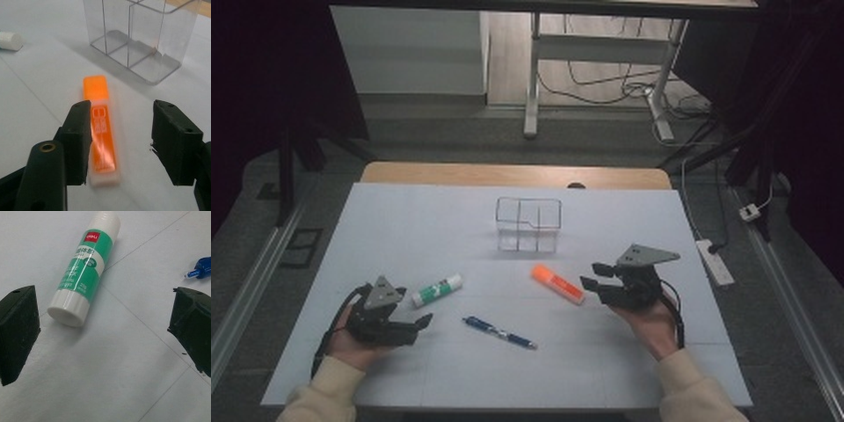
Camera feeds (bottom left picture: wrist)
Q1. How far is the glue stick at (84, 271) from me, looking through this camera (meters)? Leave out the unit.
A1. 0.126

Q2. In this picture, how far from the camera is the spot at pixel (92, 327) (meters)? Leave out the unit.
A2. 0.134

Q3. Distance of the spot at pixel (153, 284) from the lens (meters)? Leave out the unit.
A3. 0.152

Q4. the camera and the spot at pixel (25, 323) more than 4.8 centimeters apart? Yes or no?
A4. Yes

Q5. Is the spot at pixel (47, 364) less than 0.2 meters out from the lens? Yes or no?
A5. Yes

